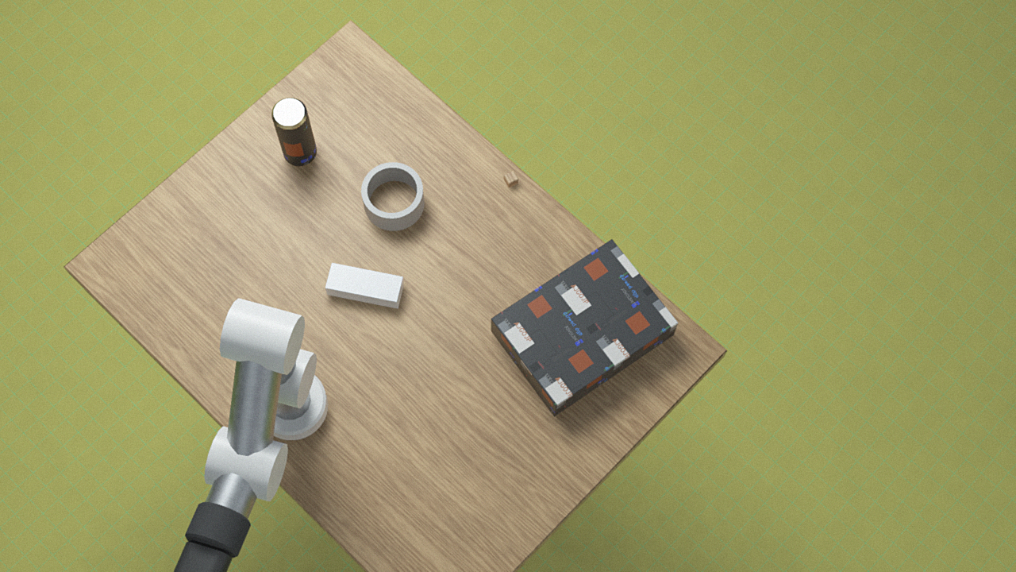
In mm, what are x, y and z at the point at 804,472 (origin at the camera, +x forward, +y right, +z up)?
(2963, 602, -378)

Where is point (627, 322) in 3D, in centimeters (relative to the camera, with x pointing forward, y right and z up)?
(212.8, 17.4, -5.3)

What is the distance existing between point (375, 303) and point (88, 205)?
1.218 m

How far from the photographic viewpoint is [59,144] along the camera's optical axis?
321.3 centimetres

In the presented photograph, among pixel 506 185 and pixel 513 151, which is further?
pixel 513 151

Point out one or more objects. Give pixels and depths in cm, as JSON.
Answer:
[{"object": "can", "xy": [294, 131], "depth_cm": 216.4}, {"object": "block", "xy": [364, 285], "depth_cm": 217.5}]

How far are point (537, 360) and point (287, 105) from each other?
530 millimetres

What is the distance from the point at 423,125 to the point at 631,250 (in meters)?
0.938

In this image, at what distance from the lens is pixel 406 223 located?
7.303 feet

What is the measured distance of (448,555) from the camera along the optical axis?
81.15 inches

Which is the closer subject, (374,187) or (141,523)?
(374,187)

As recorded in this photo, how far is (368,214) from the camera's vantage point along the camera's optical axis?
222.7 centimetres

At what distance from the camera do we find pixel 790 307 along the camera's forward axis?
3.090 metres

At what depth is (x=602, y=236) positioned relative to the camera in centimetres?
314.6

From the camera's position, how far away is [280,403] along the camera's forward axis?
201.5 centimetres

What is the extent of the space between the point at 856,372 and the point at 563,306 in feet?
3.675

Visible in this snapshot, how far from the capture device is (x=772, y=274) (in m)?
3.117

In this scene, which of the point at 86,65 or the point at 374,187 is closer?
the point at 374,187
